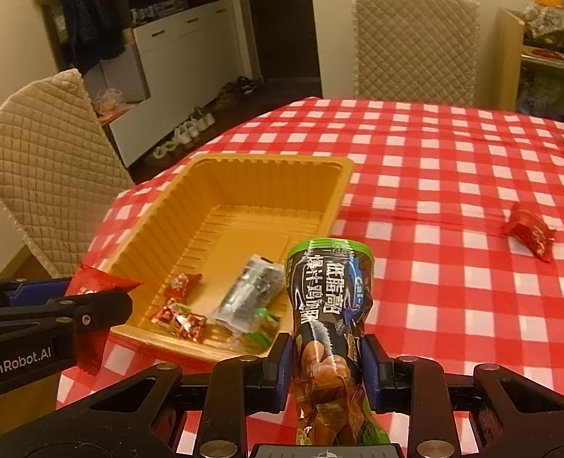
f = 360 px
Tell me the distance from the viewpoint to the point at <66, 23>. Answer in cm. Tell me briefly.
Answer: Roughly 166.4 cm from the viewpoint.
What's the straight distance from the point at <97, 39> over to the point at <471, 177>, in cm? Tell me briefly.
Answer: Around 220.0 cm.
closer one? the point at <503, 221> / the point at <452, 161>
Answer in a sentence.
Answer: The nearer one is the point at <503, 221>.
